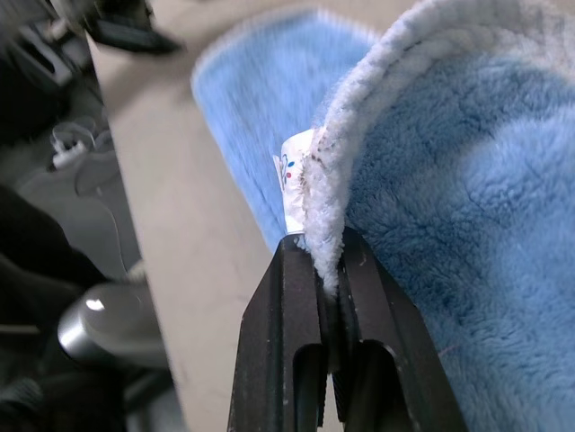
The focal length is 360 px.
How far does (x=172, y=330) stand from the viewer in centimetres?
17.3

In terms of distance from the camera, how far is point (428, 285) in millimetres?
88

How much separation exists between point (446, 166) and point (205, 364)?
12.8 centimetres

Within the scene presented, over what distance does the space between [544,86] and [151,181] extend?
0.214 metres

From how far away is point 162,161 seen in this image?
0.785ft

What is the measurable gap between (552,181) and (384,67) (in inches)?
1.92

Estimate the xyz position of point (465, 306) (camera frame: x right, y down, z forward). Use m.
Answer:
(0.044, 0.022, 0.084)

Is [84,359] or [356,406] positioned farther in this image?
[84,359]

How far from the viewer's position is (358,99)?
0.073m

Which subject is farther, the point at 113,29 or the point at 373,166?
the point at 113,29

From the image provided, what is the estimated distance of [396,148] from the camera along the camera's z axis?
9.1 centimetres

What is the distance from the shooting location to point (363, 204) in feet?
0.300

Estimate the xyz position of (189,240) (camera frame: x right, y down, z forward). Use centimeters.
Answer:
(-5.2, 1.4, 19.5)

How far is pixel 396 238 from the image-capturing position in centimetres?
9.1

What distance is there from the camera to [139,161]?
10.01 inches

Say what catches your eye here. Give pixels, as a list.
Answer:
- small printed tag [296, 172]
